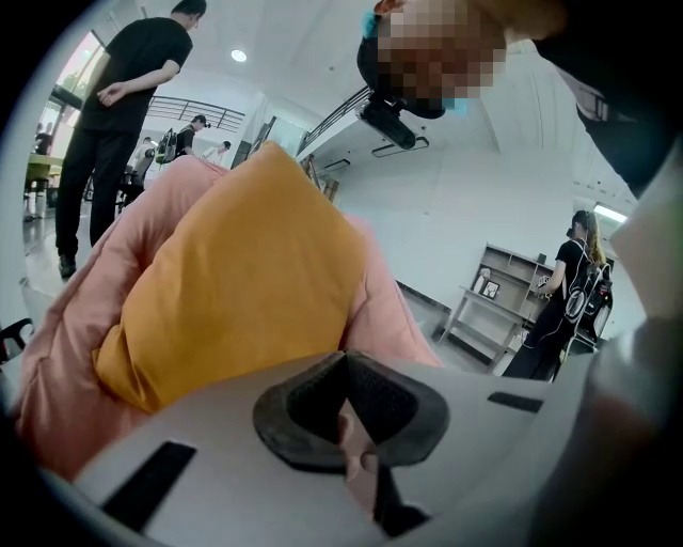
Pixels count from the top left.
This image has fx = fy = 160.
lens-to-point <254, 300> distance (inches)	7.2
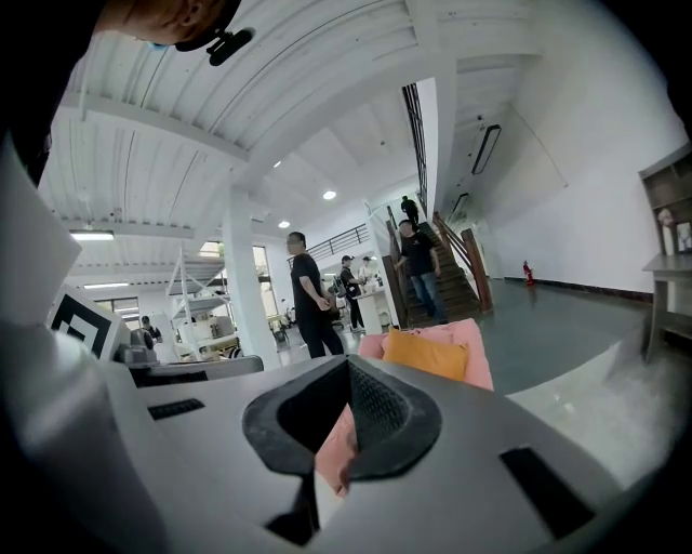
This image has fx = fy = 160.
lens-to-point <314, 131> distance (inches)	48.1
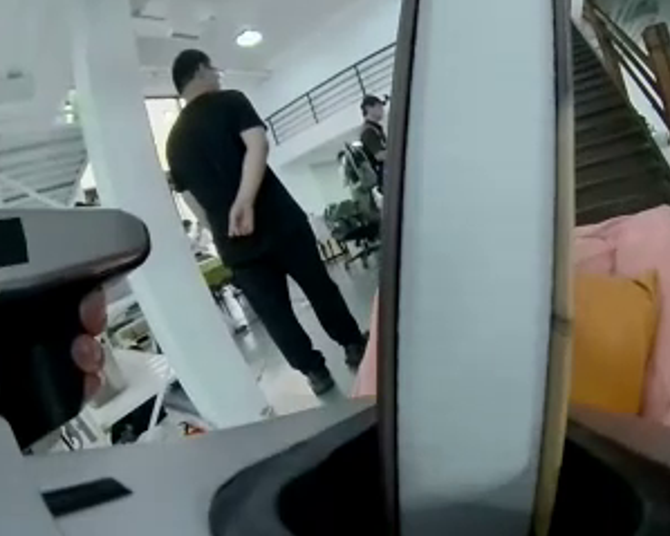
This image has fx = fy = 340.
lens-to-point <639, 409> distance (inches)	13.0
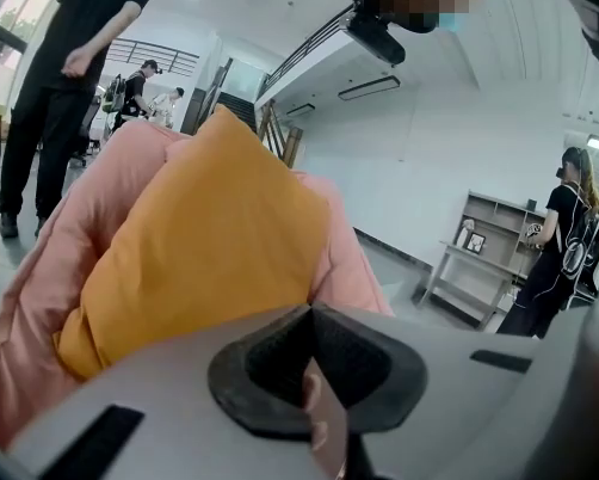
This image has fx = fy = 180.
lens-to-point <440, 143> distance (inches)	67.5
